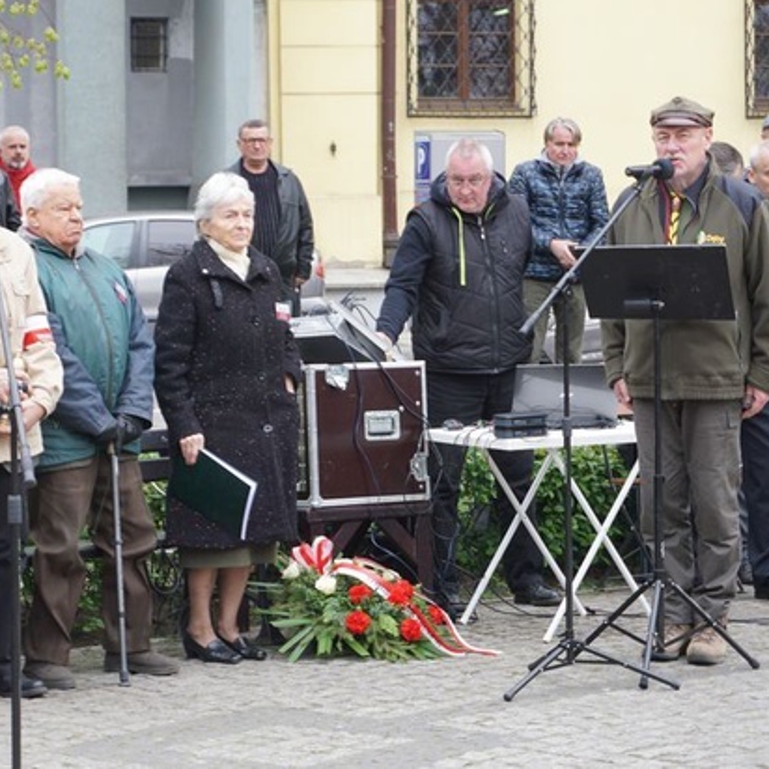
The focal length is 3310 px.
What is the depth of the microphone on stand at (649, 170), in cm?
1362.2
